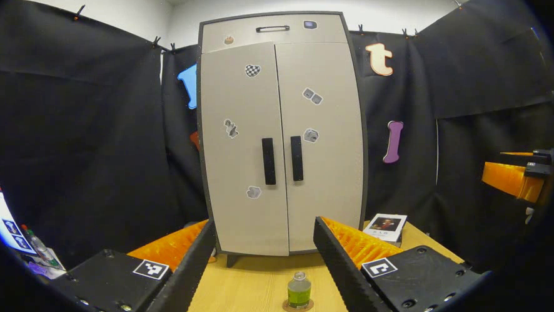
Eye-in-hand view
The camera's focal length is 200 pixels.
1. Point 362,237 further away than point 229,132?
No
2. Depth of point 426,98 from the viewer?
Its depth is about 106.7 centimetres.
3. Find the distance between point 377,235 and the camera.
It's 68.1 centimetres away.
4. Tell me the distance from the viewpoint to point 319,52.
Close to 53.2 centimetres.
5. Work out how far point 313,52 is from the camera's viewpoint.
The camera is 53.0 centimetres from point 313,52.
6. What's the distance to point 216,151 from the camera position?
It's 60.3 centimetres away.
